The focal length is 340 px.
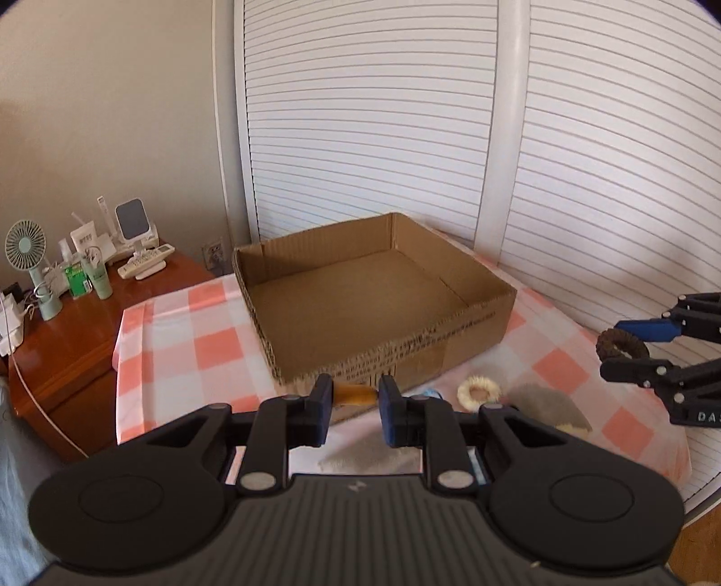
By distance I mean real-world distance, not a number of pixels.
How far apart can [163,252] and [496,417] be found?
0.721m

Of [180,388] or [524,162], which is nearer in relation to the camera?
[180,388]

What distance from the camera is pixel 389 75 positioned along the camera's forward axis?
53.8 cm

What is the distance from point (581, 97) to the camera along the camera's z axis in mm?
331

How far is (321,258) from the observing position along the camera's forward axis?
483mm

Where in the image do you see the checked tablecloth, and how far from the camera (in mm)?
(189, 352), 360 mm

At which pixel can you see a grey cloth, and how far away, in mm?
(548, 404), 272 mm

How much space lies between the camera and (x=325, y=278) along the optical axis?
0.463 metres

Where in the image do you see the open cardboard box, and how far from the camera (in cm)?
(374,289), 44.2 cm

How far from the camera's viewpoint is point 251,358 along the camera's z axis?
359mm

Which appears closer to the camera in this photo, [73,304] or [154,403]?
[154,403]

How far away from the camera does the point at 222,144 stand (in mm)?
877

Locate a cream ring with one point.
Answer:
(479, 391)

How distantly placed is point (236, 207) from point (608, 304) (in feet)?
3.410

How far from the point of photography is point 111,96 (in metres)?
0.554

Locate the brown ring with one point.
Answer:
[618, 345]

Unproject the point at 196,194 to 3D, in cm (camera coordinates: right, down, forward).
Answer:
(-48.9, -33.0, 89.8)

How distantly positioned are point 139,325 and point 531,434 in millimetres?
470

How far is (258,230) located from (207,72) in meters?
0.547

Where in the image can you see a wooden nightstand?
(68, 325)

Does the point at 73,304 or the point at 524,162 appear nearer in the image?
the point at 524,162

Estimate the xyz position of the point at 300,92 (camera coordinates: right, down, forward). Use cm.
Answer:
(-13.6, -50.4, 68.4)

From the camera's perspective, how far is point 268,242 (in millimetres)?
435
